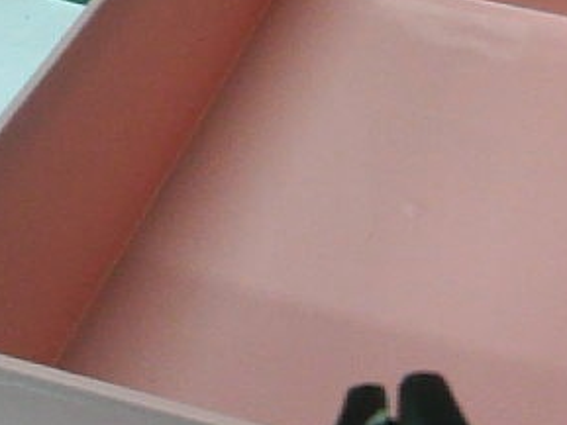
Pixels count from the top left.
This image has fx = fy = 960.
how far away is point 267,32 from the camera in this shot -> 19.2 inches
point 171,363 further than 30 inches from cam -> Nope
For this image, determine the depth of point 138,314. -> 15.2 inches
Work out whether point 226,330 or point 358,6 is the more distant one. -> Point 358,6
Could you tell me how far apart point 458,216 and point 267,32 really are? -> 5.8 inches
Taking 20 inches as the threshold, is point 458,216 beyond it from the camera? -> Nope
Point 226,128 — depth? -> 17.6 inches
